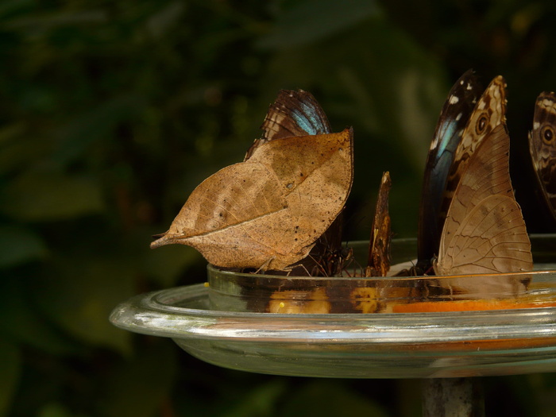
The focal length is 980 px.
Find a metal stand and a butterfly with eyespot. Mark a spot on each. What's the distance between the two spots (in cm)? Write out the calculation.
Metal stand: pixel (453, 397), depth ≈ 30.2 cm
Butterfly with eyespot: pixel (454, 155), depth ≈ 33.5 cm
Gap across the image ≈ 7.6 cm
Depth gap = 33.5 - 30.2 = 3.3 cm
Straight-line distance = √(gap across the image² + depth gap²) = √(7.6² + 3.3²) = 8.3 cm
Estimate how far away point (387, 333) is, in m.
0.250
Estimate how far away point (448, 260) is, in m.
0.318
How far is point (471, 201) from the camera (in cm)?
31.5
